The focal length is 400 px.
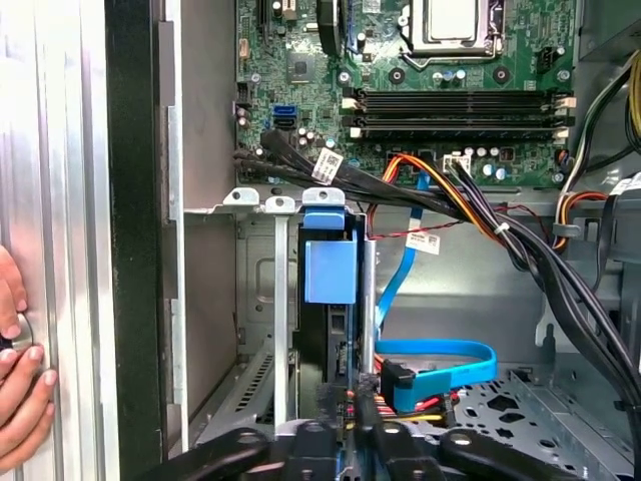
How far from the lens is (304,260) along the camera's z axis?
0.17 metres

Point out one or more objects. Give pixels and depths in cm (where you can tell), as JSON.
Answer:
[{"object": "disk", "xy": [330, 302], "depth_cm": 16.6}, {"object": "motherboard", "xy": [401, 70], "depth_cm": 28.7}, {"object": "blue data cable", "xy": [469, 375]}]

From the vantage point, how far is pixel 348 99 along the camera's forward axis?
0.902 feet

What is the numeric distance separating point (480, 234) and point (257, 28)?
23.2 cm

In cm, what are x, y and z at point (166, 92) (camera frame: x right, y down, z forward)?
(-5.9, -5.9, 15.2)

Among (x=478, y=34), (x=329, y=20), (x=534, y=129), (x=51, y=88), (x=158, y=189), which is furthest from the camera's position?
(x=51, y=88)

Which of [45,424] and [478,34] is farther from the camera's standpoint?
[45,424]

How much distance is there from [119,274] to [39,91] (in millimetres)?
277

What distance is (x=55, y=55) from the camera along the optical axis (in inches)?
12.91

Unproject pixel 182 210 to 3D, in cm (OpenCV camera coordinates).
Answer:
(-5.4, -1.4, 15.8)

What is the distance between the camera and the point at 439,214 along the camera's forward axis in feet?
0.84

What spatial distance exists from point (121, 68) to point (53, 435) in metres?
0.35

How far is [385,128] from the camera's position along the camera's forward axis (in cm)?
26.4

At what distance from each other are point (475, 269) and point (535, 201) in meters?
0.07

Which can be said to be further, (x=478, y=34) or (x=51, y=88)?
(x=51, y=88)

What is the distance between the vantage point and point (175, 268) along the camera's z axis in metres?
0.16

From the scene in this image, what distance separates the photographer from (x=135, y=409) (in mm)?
159

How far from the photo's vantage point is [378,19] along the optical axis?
28.7cm
